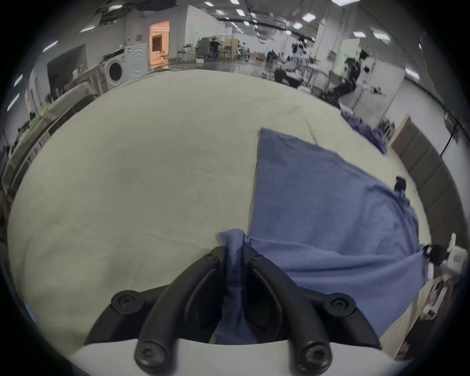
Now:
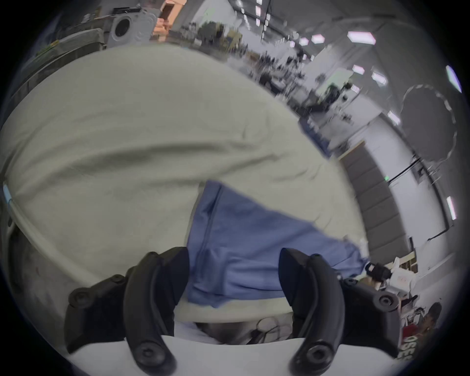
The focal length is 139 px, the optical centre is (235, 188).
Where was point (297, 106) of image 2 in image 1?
[323, 94]
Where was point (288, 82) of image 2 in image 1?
[302, 71]
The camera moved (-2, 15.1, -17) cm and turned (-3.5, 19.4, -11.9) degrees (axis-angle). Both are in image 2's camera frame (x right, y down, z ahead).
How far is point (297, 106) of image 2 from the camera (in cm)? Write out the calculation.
In image 1: (323, 94)
Lens distortion: too large to triangulate
Estimated depth ≈ 238.0 cm
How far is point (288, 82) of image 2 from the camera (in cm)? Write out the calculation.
In image 1: (302, 71)
Lens distortion: too large to triangulate
Estimated depth ≈ 314.7 cm
